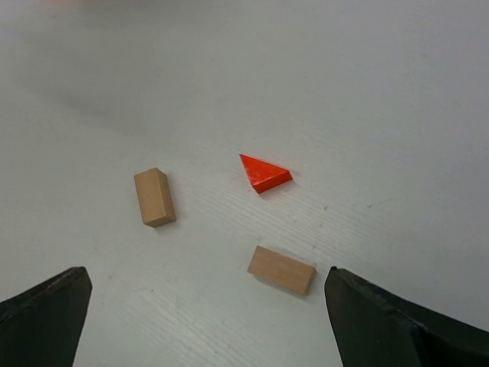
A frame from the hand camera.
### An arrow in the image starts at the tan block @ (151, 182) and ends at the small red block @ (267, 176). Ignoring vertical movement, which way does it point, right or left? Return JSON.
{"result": "right"}

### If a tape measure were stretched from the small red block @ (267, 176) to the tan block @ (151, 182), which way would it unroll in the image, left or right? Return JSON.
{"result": "left"}

